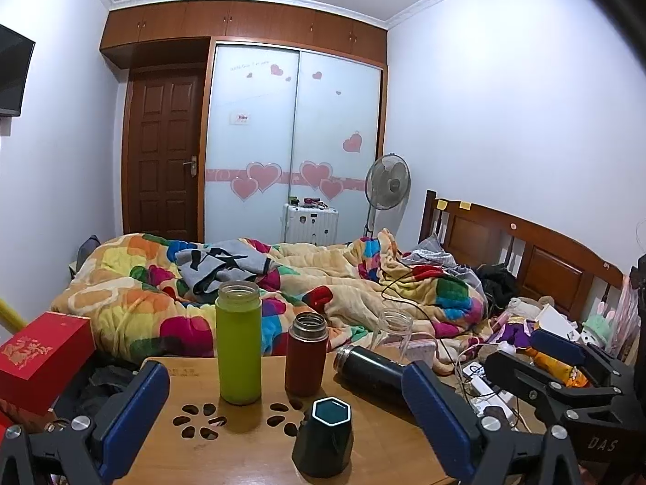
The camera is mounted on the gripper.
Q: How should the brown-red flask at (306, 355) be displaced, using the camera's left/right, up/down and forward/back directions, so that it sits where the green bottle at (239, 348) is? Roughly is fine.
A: Left by 91 mm, up by 17 mm and back by 34 mm.
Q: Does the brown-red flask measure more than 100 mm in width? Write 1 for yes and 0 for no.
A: 0
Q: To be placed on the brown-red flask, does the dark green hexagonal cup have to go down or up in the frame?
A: Up.
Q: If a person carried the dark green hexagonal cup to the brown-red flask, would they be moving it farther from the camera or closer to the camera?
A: Farther.
